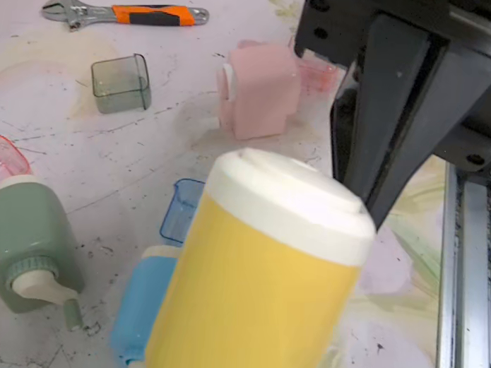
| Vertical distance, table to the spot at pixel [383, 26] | 0.280m |
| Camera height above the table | 0.382m |
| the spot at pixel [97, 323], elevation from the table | 0.000m |
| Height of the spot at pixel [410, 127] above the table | 0.263m |
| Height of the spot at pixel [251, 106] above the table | 0.049m |
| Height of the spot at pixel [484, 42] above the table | 0.278m |
